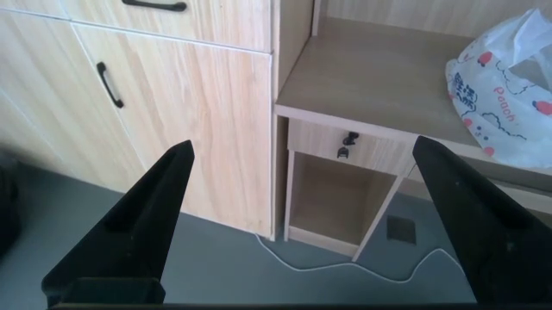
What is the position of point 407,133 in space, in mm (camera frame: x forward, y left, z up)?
(531, -247, 61)

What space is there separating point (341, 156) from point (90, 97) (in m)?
0.647

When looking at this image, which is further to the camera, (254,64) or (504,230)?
(254,64)

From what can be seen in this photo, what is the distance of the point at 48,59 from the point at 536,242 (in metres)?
0.885

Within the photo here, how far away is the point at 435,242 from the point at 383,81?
0.746 m

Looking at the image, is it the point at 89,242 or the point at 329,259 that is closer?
the point at 89,242

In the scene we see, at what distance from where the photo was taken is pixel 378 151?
0.597 meters

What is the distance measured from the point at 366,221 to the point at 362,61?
0.513 meters

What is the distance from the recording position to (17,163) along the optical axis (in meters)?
1.266

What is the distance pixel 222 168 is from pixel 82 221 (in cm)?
72.0

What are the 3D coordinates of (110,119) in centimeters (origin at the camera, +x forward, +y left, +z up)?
(76.4, 45.0, 12.7)

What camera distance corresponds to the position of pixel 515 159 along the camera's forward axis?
47.5 cm

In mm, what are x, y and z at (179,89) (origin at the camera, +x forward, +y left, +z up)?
(610, 209, 166)

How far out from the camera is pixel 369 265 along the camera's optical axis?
1.026 meters

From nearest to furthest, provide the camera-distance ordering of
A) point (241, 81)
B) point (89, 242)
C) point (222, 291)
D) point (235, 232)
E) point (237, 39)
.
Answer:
point (89, 242) < point (237, 39) < point (241, 81) < point (222, 291) < point (235, 232)

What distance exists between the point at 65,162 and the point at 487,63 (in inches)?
51.50

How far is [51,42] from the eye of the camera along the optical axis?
61.8 cm

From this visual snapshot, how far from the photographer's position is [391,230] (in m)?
1.101

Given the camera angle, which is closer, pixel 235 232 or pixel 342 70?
pixel 342 70

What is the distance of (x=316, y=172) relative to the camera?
1129 mm

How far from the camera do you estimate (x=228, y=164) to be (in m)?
0.761

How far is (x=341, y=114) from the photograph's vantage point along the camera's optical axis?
55.6 cm

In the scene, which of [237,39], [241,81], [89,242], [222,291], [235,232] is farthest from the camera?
[235,232]
